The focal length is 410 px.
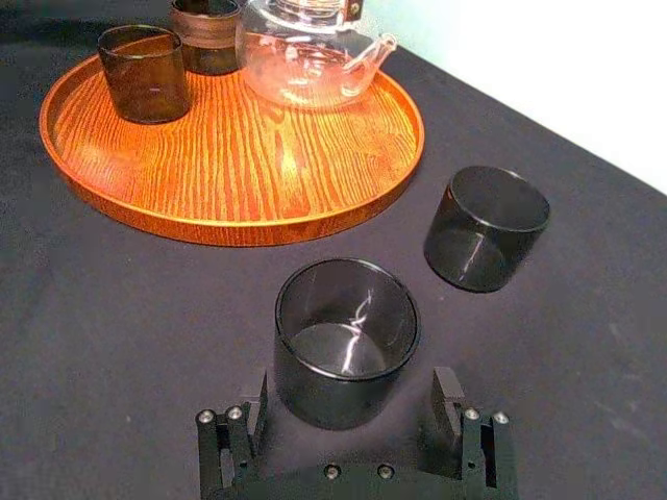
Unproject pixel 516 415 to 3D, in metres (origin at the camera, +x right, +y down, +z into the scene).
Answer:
(0.097, 0.086, 0.219)

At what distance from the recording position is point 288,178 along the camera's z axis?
1.080ft

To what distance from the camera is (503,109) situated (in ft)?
1.54

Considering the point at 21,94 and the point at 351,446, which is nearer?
the point at 351,446

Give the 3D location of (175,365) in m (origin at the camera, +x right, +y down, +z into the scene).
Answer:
(-0.084, 0.057, 0.215)

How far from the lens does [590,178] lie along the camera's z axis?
0.39m

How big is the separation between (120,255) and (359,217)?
16.1 centimetres

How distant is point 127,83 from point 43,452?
0.27 metres

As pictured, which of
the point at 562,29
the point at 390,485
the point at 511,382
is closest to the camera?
the point at 390,485

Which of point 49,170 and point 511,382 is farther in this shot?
point 49,170

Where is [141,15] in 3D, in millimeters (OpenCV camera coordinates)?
(-254, -315, 530)

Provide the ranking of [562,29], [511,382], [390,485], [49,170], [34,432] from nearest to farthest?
[390,485], [34,432], [511,382], [49,170], [562,29]

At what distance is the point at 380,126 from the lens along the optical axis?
40.1cm

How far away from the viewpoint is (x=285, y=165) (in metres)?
0.34

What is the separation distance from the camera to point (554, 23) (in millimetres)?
414

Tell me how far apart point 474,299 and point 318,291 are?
0.382 ft

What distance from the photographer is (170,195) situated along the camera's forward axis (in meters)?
0.30

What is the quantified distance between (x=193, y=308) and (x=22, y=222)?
13.8cm

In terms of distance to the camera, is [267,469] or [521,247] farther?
[521,247]

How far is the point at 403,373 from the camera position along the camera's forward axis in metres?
0.23

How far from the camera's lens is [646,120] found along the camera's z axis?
0.39 metres

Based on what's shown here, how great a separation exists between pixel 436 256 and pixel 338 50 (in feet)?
0.69

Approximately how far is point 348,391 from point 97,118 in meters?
0.33
